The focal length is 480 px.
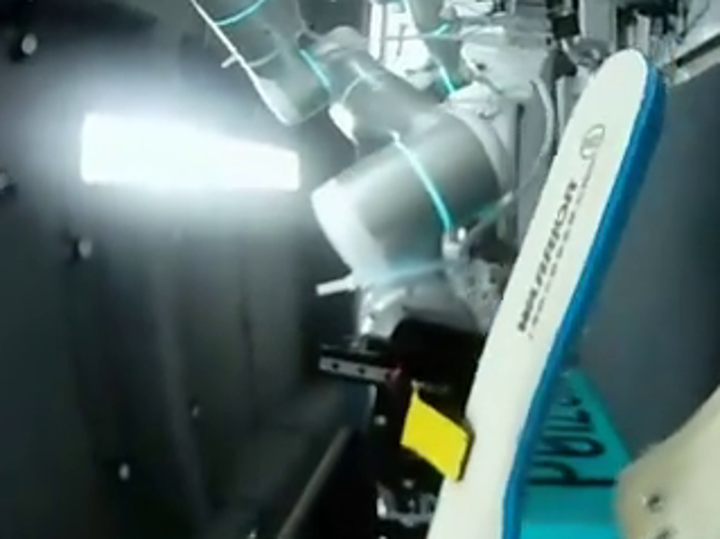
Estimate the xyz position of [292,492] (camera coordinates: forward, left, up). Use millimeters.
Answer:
(3876, 664, -1918)

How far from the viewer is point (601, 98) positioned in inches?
5.20

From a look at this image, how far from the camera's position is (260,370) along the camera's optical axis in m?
4.548

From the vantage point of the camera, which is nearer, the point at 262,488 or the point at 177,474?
the point at 177,474

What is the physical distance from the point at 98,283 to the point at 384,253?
8.678ft

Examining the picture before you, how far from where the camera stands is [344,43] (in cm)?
64.4

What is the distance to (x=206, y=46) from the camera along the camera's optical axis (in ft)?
9.991

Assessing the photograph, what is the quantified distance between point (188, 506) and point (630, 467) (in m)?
3.806

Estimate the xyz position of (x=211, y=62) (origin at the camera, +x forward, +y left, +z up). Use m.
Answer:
(3.150, 1.131, 1.548)

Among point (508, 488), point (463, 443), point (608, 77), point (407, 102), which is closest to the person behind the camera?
point (508, 488)

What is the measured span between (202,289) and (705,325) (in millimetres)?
3644

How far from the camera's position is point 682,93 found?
326 mm

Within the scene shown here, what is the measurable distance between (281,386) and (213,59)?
3313 mm

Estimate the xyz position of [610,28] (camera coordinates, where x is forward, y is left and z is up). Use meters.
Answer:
(2.527, -1.461, 1.684)

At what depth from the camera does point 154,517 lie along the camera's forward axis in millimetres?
2828

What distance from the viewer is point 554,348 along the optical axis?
11.2cm

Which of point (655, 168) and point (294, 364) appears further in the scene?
point (294, 364)

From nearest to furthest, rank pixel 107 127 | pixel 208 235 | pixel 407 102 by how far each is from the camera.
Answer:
pixel 407 102
pixel 107 127
pixel 208 235

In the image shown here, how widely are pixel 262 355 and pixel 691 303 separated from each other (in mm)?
4522

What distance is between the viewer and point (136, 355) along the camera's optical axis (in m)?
2.869

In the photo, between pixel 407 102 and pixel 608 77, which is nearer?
pixel 608 77

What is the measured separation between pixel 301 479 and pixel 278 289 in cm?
188.5

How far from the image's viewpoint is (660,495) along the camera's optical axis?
0.482 feet
